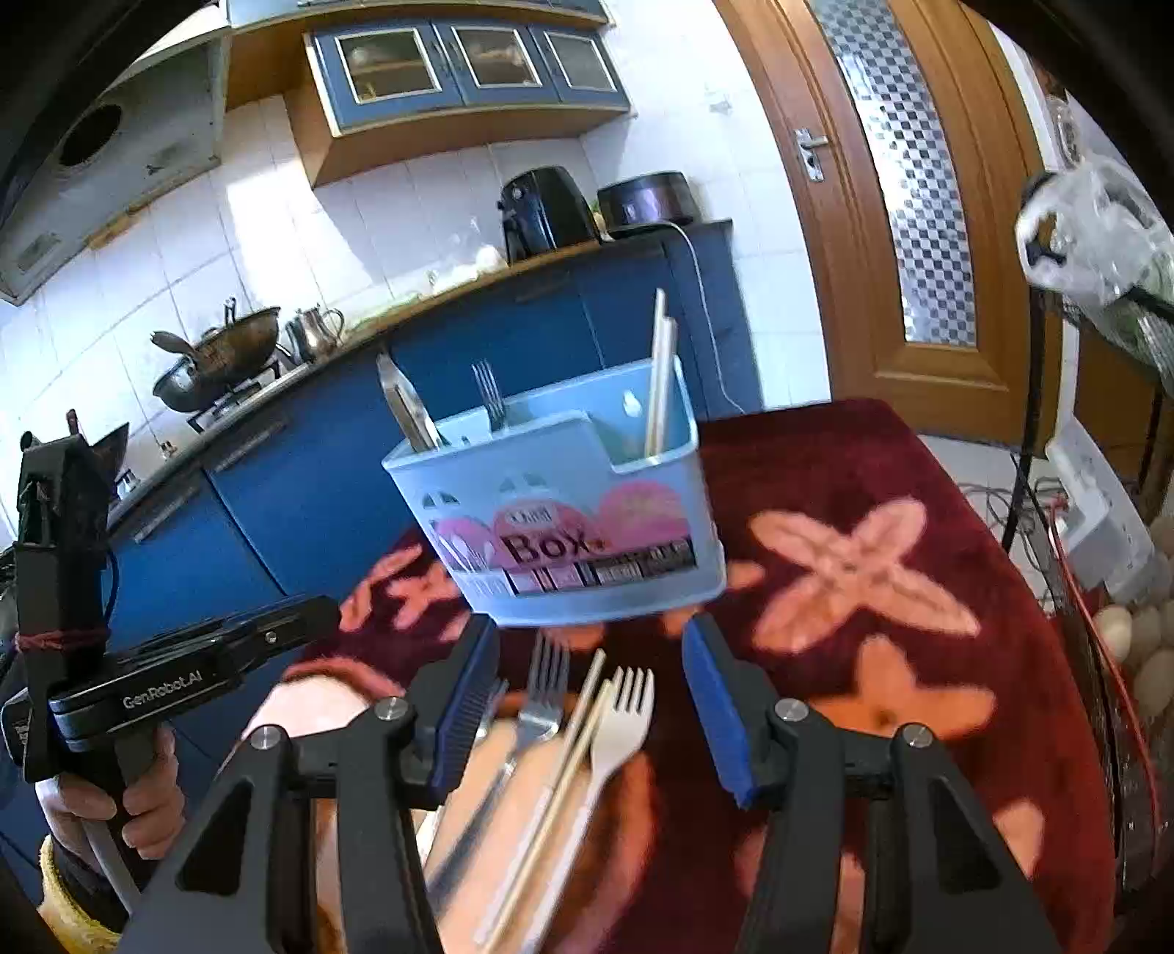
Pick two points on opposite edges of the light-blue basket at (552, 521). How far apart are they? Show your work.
Physical span ≈ 15.8 cm
Opposite edges: (526, 393), (585, 622)
Span in pixels = √((585 - 526)² + (622 - 393)²) = 236 px
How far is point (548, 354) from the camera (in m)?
0.938
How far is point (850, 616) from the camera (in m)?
0.222
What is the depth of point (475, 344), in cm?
81.4
